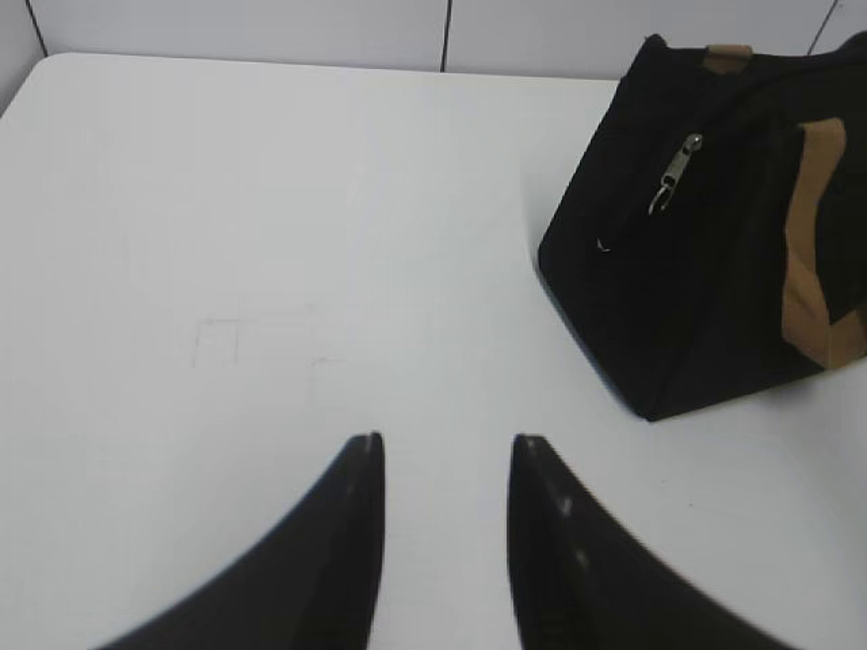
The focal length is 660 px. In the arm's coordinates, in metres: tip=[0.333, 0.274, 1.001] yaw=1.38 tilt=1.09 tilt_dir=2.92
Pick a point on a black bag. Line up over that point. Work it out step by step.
Black bag: pixel (705, 243)
Where the gripper would land: below the image
Error right in the image: about 0.146 m
Error up in the image: about 0.205 m
Image right, in the arm's axes = (cos(yaw), sin(yaw)) = (cos(1.38), sin(1.38)) = (0.190, 0.982)
Image up, in the arm's axes = (-sin(yaw), cos(yaw)) = (-0.982, 0.190)
Move = error right * image right + error up * image up = 0.146 * (0.190, 0.982) + 0.205 * (-0.982, 0.190) = (-0.174, 0.182) m
Target = tip + move = (0.333, 0.274) + (-0.174, 0.182) = (0.159, 0.456) m
Length of the move = sqrt((-0.174)^2 + 0.182^2) = 0.252 m
Already lined up (within 0.02 m)? 0.252 >= 0.02, so no
